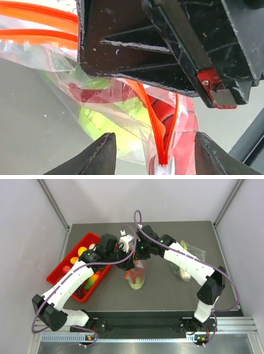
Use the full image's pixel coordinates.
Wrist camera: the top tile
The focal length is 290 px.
> Compute the lateral displacement of the white zip slider at column 163, row 172 from the center of the fingertips. Reply in plain English.
In the left-right direction, the white zip slider at column 163, row 172 is displaced from the claw by 0.5 cm right.
